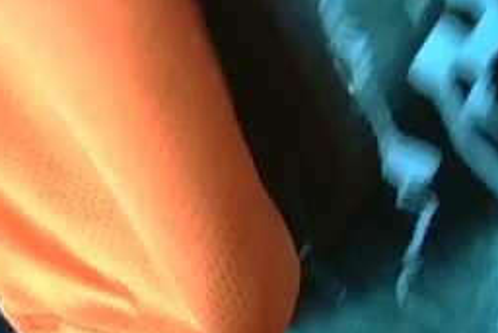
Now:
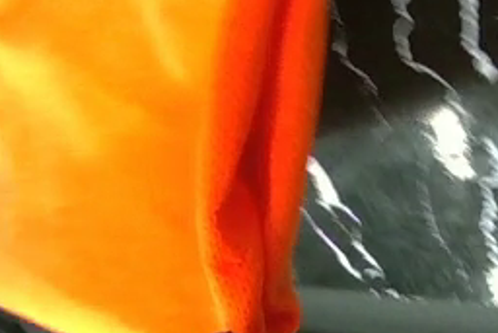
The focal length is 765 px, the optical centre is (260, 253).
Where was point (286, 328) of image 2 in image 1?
moved
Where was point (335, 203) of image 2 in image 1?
out of view
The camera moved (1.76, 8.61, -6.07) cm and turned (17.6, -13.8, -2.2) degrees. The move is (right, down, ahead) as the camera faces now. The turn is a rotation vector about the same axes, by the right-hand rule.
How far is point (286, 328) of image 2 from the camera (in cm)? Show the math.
In image 1: it moved, so can't triangulate
Depth ≈ 14.8 cm
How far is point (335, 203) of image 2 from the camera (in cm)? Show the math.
In image 1: out of view, so can't triangulate
Depth ≈ 21.3 cm
